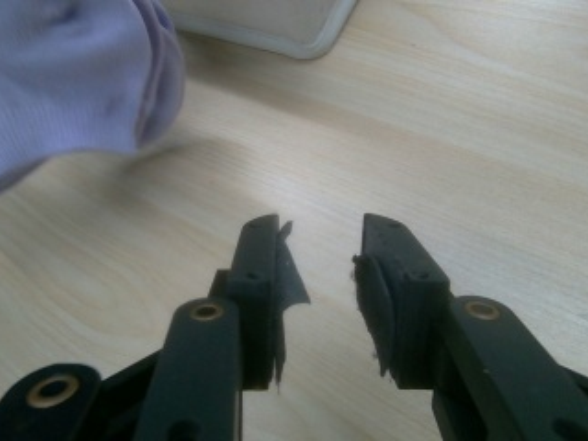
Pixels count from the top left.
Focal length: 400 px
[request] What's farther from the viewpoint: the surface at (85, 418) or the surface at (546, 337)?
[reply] That's the surface at (546, 337).
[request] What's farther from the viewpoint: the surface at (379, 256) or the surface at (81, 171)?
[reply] That's the surface at (81, 171).
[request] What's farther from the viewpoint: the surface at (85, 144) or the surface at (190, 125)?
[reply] That's the surface at (190, 125).
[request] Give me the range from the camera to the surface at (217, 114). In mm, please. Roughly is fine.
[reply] The depth is 201 mm.
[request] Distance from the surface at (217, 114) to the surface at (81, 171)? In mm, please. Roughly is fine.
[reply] Estimated: 78 mm.
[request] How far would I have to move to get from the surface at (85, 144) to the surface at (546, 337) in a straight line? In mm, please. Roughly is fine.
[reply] Looks like 176 mm.
